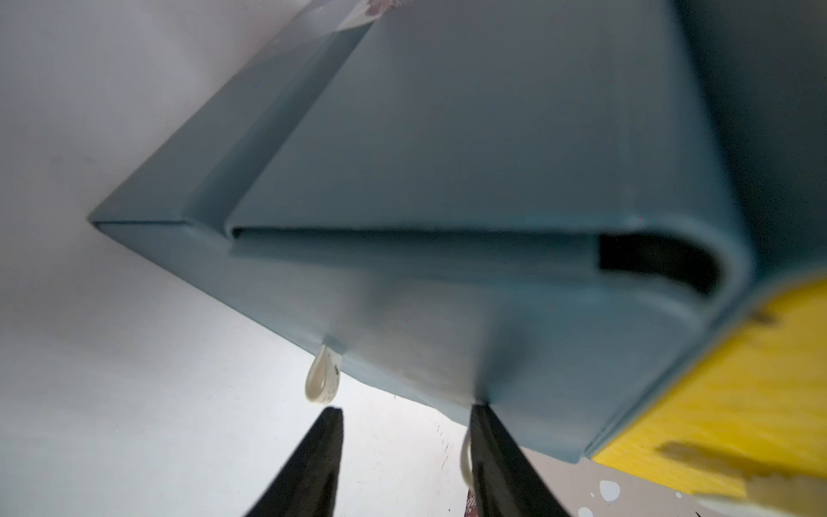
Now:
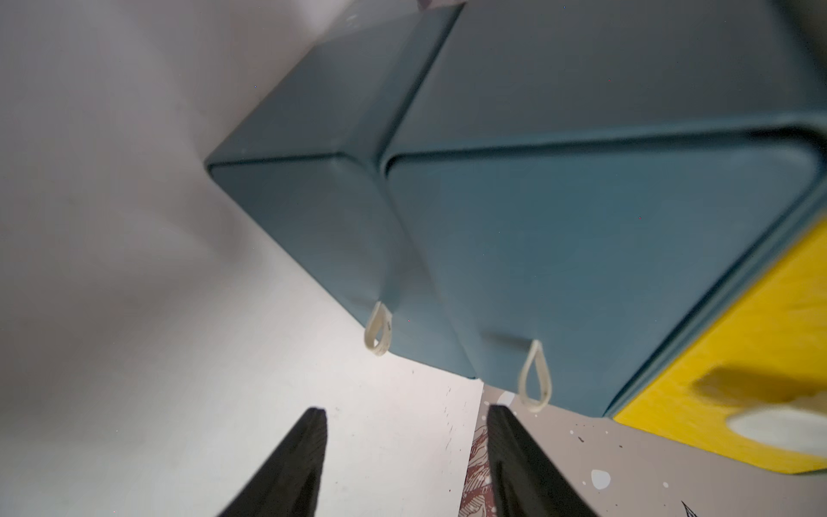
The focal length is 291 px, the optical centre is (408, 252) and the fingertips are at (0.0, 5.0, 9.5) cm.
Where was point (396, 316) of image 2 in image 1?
[347, 356]
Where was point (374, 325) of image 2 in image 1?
[318, 371]
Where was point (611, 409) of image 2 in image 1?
[586, 454]
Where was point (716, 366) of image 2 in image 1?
[671, 441]
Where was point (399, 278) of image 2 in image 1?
[336, 322]
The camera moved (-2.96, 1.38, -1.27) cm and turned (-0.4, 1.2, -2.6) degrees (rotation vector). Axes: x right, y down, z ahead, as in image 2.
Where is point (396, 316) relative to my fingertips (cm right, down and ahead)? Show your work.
Match in image 1: (347, 356)
Lens distortion: small
Without the rotation = (347, 356) rotated by (0.4, -1.2, 2.6) degrees = (336, 351)
Parallax in x = 336 - 396 = -60 px
Pixels from centre = 336 - 408 = -72 px
Depth = (focal length * move right - pixels from centre * move ahead) / parallax = (291 * (-2.96) - (-72) * (-1.27)) / (-60) = (-861.36 - 91.44) / (-60) = -952.8 / (-60) = 15.9 cm
Right of the camera ~ -0.6 cm
Down from the camera ~ 3.3 cm
Offset = (right, down, depth) - fingertips = (-0.6, 3.3, 15.9) - (0.0, 5.0, 9.5) = (-0.6, -1.7, 6.4) cm
Between the fingers? no
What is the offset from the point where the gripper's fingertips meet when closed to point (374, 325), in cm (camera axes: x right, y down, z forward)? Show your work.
Match in image 1: (318, 371)
Lens distortion: small
Without the rotation = (318, 371) rotated by (0.4, -1.2, 2.6) degrees = (306, 365)
Parallax in x = 306 - 374 = -68 px
Pixels from centre = 306 - 408 = -102 px
Depth = (focal length * move right - pixels from centre * move ahead) / parallax = (291 * (-2.96) - (-102) * (-1.27)) / (-68) = (-861.36 - 129.54) / (-68) = -990.9 / (-68) = 14.6 cm
Right of the camera ~ -1.7 cm
Down from the camera ~ 3.4 cm
Offset = (right, down, depth) - fingertips = (-1.7, 3.4, 14.6) - (0.0, 5.0, 9.5) = (-1.7, -1.6, 5.1) cm
Between the fingers? no
